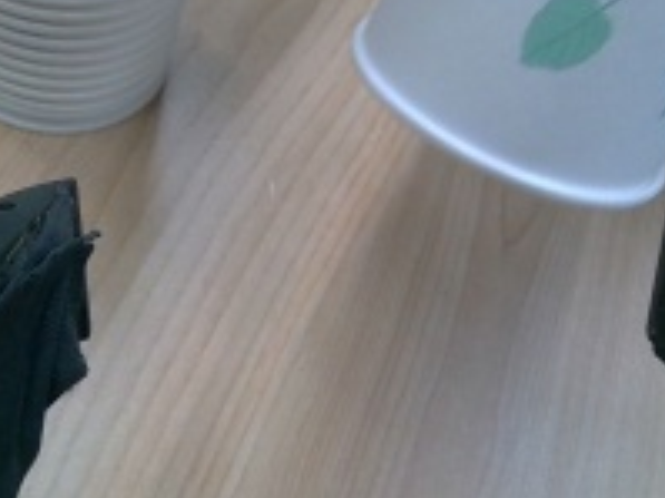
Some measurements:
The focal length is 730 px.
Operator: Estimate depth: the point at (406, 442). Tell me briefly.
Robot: 8.1 inches, roughly.
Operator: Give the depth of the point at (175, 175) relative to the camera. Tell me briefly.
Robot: About 8.7 inches from the camera.
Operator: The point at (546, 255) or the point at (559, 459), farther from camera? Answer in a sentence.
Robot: The point at (546, 255) is the farther one.
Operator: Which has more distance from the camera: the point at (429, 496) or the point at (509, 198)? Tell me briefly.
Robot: The point at (509, 198).
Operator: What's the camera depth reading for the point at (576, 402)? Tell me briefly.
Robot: About 9.1 inches from the camera.
